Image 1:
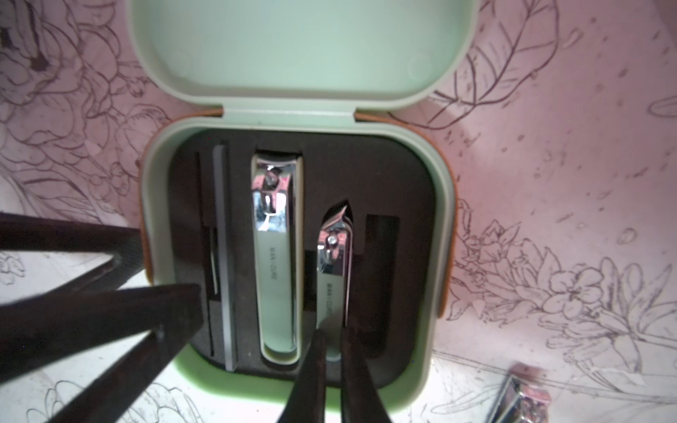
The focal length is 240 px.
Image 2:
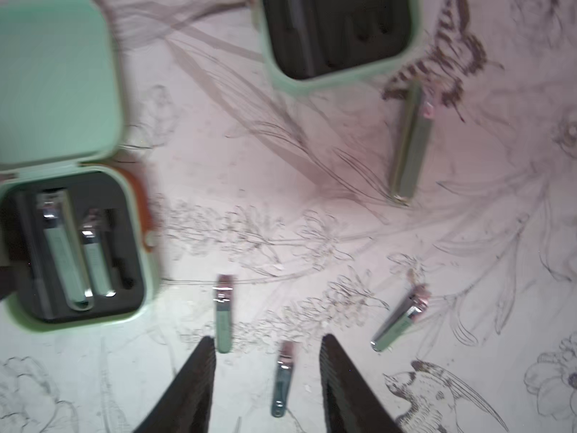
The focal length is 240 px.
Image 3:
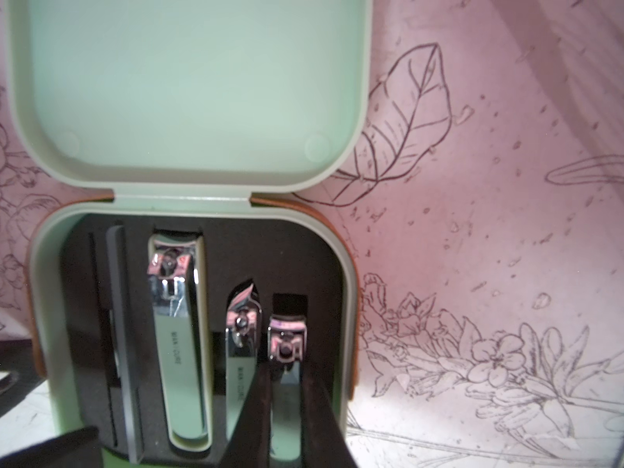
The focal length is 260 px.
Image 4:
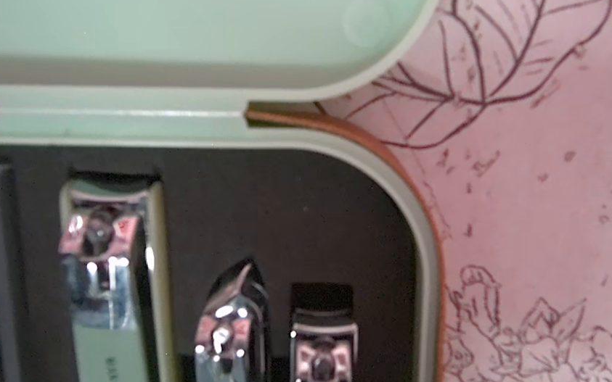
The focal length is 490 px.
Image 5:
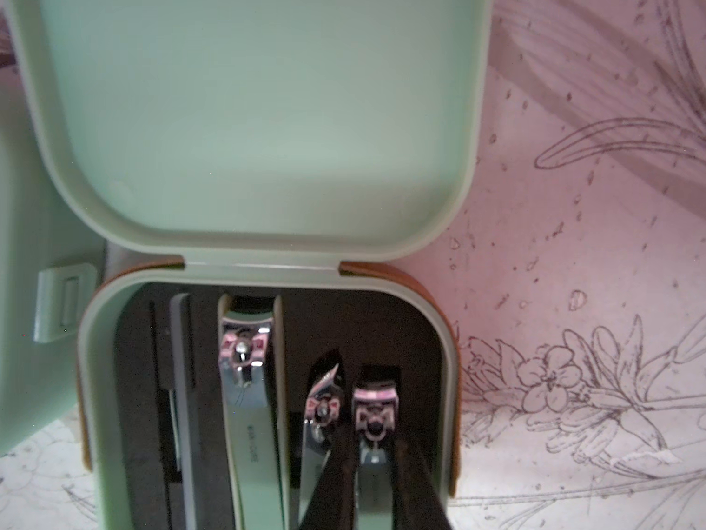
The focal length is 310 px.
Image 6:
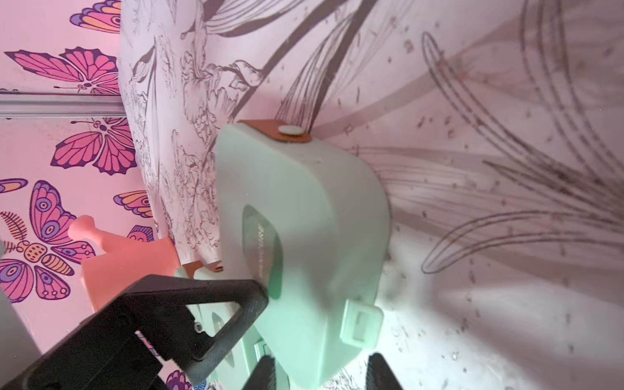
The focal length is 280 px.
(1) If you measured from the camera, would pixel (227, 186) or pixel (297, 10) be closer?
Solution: pixel (297, 10)
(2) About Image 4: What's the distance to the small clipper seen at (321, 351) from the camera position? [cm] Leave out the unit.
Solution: 9.3
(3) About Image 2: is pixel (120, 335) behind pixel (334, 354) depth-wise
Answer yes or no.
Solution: yes
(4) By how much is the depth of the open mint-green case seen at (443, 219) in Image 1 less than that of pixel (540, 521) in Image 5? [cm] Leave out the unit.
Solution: 3.3
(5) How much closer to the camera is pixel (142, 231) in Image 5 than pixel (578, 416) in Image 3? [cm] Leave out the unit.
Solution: 2.9
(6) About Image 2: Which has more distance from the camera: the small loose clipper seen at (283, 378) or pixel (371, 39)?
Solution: small loose clipper seen at (283, 378)
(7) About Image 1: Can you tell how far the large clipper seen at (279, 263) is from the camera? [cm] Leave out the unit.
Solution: 9.0
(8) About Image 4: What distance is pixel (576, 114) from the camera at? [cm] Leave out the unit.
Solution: 9.4
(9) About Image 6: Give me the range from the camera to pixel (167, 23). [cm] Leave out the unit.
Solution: 28.5
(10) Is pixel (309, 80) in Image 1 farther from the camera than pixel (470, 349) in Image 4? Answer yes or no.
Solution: no
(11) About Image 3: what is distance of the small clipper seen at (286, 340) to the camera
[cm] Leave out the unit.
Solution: 8.9
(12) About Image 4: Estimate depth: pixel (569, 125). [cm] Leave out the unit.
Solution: 9.5
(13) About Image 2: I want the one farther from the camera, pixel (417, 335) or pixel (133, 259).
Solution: pixel (417, 335)
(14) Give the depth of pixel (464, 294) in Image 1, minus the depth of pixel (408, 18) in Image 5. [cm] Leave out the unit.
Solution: 2.5
